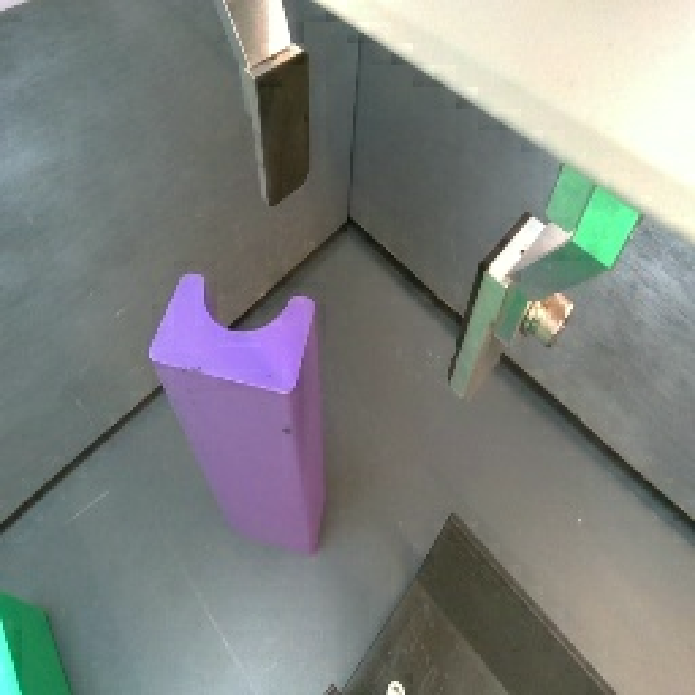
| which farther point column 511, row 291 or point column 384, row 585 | point column 384, row 585 |
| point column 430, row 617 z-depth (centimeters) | 25 |
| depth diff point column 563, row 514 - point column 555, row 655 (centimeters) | 7 |
